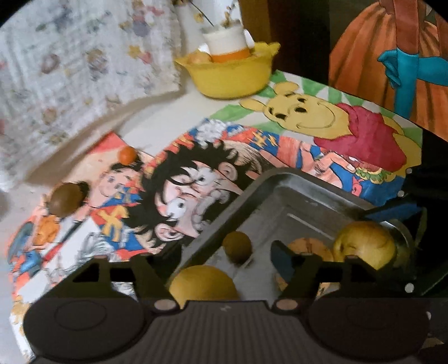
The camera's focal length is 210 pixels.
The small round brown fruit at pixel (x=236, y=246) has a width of 2.6 centimeters.
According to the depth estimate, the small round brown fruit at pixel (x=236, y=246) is 18.8 centimeters from the camera.
